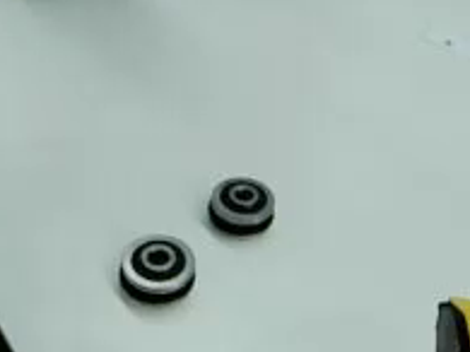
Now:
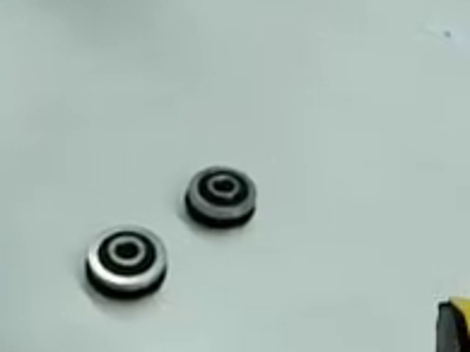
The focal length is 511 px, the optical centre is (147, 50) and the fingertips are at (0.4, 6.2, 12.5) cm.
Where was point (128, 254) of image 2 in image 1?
[160, 261]
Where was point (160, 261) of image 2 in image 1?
[188, 267]
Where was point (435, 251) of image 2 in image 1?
[443, 253]
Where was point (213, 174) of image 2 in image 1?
[233, 184]
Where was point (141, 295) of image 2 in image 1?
[171, 299]
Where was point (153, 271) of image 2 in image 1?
[182, 277]
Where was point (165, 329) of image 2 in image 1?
[192, 333]
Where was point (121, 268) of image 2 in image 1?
[153, 274]
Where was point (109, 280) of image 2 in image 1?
[142, 285]
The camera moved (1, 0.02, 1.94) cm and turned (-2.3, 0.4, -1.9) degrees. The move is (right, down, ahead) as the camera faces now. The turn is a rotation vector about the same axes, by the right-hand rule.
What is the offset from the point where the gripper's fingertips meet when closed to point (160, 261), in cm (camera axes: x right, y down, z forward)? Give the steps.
Same point in image 1: (188, 267)
Lens distortion: too large to triangulate
Depth by eye: about 25.2 cm
Right of the camera: about 0.7 cm
Down from the camera: about 11.1 cm
From the fingertips = (right, down, depth) - fingertips = (0.7, 11.1, 25.2) - (0.4, 6.2, 12.5) = (0.3, 4.9, 12.7) cm
Is that point where the fingertips would close? no
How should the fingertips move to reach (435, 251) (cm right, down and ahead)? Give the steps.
Same point in image 1: (443, 253)
Lens distortion: too large to triangulate
Depth by eye: about 27.4 cm
Right of the camera: about 18.6 cm
Down from the camera: about 13.0 cm
From the fingertips = (right, down, depth) - fingertips = (18.6, 13.0, 27.4) - (0.4, 6.2, 12.5) = (18.2, 6.8, 14.9) cm
Is that point where the fingertips would close? no
